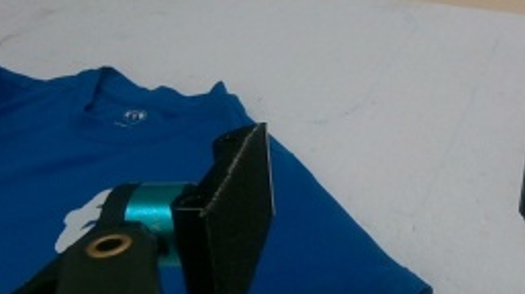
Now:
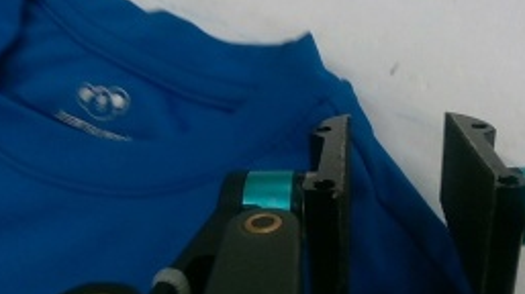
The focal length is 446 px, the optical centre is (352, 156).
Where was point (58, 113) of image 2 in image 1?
[114, 122]
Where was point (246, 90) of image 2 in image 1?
[196, 107]
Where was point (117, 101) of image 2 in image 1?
[141, 115]
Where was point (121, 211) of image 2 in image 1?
[141, 148]
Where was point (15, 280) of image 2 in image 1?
[94, 176]
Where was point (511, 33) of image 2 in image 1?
[306, 84]
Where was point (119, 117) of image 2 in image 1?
[141, 121]
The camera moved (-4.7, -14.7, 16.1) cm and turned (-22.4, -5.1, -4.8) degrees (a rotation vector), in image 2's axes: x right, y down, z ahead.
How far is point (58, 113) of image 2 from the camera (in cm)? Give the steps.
Same point in image 1: (114, 122)
Lens distortion: small
Corrected for the turn = (114, 122) rotated by (22.4, 5.1, 4.8) degrees = (149, -84)
Parallax in y = -84 - 113 = -197 px
Pixels from centre = -84 - 156 = -240 px
Depth = (focal length * move down - pixels from centre * move ahead) / parallax = (446 * (-14.7) - (-240) * 16.1) / (-197) = (-6556.2 - (-3864)) / (-197) = -2692.2 / (-197) = 13.7 cm
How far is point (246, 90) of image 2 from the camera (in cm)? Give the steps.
Same point in image 1: (196, 107)
Lens distortion: small
Corrected for the turn = (196, 107) rotated by (22.4, 5.1, 4.8) degrees = (235, -97)
Parallax in y = -97 - 90 = -187 px
Pixels from centre = -97 - 156 = -253 px
Depth = (focal length * move down - pixels from centre * move ahead) / parallax = (446 * (-14.7) - (-253) * 16.1) / (-187) = (-6556.2 - (-4073.3)) / (-187) = -2482.9 / (-187) = 13.3 cm
